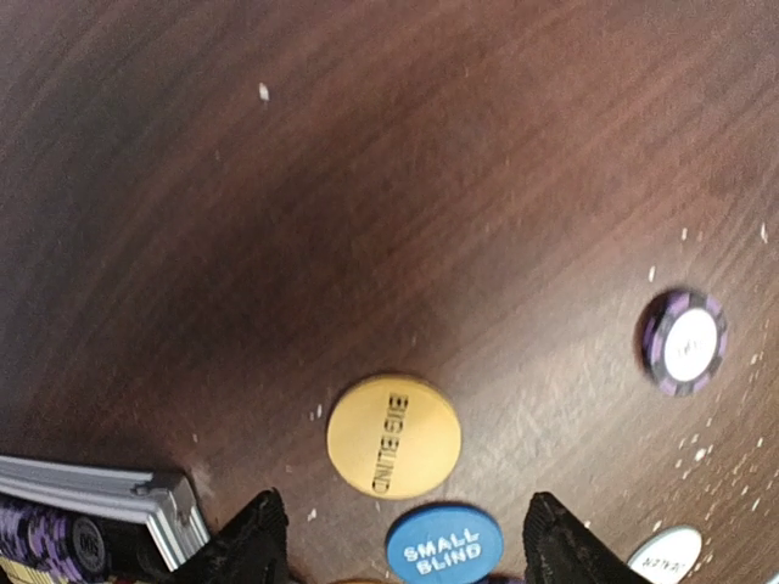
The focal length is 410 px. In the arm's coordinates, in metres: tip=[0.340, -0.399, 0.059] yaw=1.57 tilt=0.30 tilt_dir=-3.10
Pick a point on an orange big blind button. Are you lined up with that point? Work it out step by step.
Orange big blind button: pixel (394, 436)
Spot straight below the gripper: (406, 439)
Gap right in the image ≈ -0.004 m
Gap up in the image ≈ 0.001 m
Image right, in the arm's axes = (cos(yaw), sin(yaw)) = (cos(1.57), sin(1.57)) = (0.001, 1.000)
Image up, in the arm's axes = (-sin(yaw), cos(yaw)) = (-1.000, 0.001)
Move = gap right × image right + gap up × image up = -0.004 × (0.001, 1.000) + 0.001 × (-1.000, 0.001) = (-0.001, -0.004) m
Target = tip + move = (0.340, -0.399) + (-0.001, -0.004) = (0.339, -0.403) m
Distance to move = √((-0.001)² + (-0.004)²) = 0.004 m
Lined up (within 0.02 m)? 0.004 < 0.02, so yes
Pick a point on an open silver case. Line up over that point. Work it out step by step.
Open silver case: pixel (111, 489)
Spot straight below the gripper: (406, 439)
Gap right in the image ≈ -0.121 m
Gap up in the image ≈ -0.028 m
Image right, in the arm's axes = (cos(yaw), sin(yaw)) = (cos(1.57), sin(1.57)) = (0.001, 1.000)
Image up, in the arm's axes = (-sin(yaw), cos(yaw)) = (-1.000, 0.001)
Move = gap right × image right + gap up × image up = -0.121 × (0.001, 1.000) + (-0.028) × (-1.000, 0.001) = (0.028, -0.121) m
Target = tip + move = (0.340, -0.399) + (0.028, -0.121) = (0.368, -0.520) m
Distance to move = √(0.028² + (-0.121)²) = 0.124 m
Lined up before the move (within 0.02 m)? 0.124 ≥ 0.02, so no
